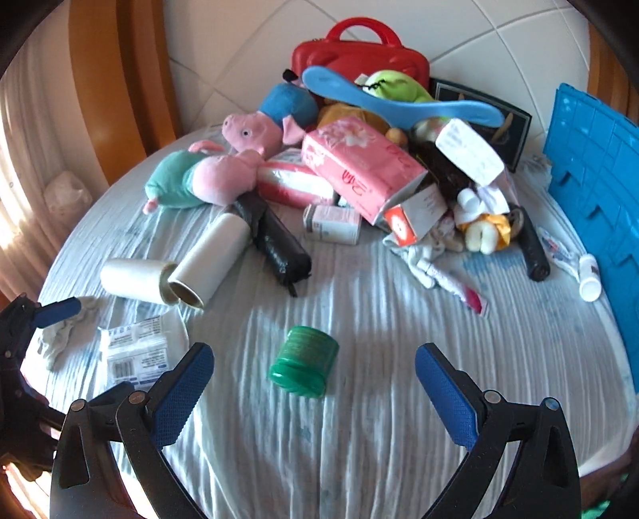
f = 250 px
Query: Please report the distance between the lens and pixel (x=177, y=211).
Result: about 33.1 cm
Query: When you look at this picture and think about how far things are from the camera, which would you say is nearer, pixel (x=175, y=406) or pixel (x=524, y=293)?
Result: pixel (x=175, y=406)
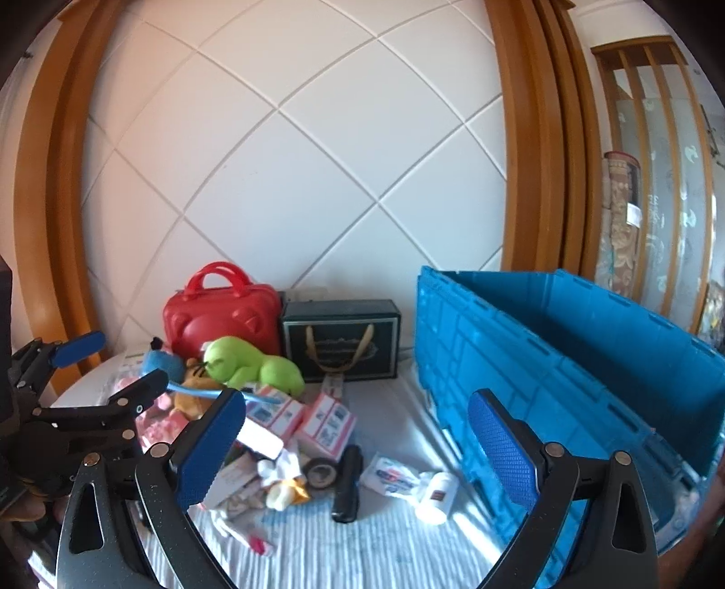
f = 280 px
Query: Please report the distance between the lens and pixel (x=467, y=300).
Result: about 36.1 cm
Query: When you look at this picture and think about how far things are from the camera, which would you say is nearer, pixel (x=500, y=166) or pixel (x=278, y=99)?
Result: pixel (x=278, y=99)
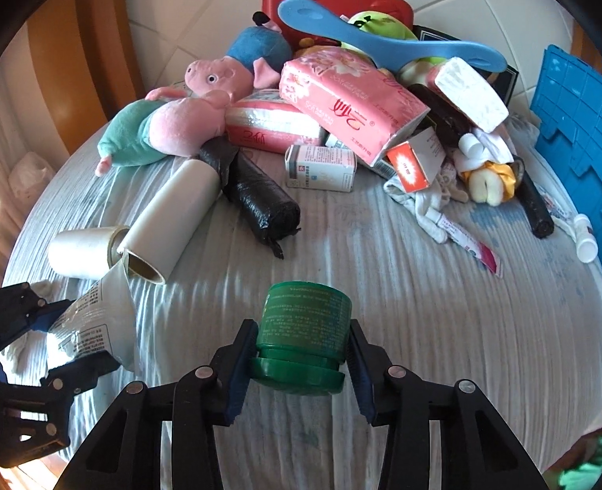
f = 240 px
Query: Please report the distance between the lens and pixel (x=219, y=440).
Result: about 10.2 cm
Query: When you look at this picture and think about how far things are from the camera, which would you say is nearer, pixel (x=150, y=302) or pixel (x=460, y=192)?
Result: pixel (x=150, y=302)
